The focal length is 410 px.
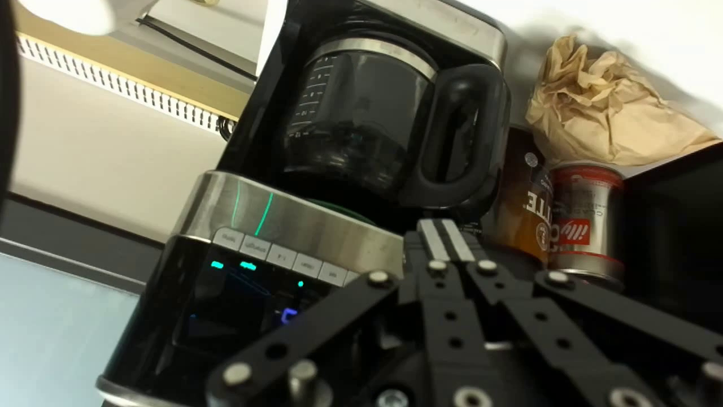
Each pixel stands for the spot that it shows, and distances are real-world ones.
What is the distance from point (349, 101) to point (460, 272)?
22.4 cm

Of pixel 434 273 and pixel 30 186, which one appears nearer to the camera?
pixel 434 273

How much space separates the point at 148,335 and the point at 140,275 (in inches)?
16.38

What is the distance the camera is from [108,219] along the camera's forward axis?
0.607m

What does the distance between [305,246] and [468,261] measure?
132 mm

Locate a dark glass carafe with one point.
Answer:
(356, 124)

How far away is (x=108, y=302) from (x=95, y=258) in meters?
0.078

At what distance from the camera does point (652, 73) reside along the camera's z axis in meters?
0.356

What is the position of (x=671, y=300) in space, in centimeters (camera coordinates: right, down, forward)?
(32.2, 10.0, 43.0)

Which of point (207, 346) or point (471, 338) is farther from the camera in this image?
point (207, 346)

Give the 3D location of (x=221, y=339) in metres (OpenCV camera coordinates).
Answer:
(-0.076, 0.074, 0.225)

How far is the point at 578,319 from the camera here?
0.114 metres

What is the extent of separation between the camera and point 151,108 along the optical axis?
68.5cm

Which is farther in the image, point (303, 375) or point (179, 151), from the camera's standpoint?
point (179, 151)

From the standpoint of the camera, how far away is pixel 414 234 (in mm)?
167

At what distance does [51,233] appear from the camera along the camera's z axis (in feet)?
1.885

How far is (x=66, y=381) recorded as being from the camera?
581mm

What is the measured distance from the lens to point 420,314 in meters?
0.109
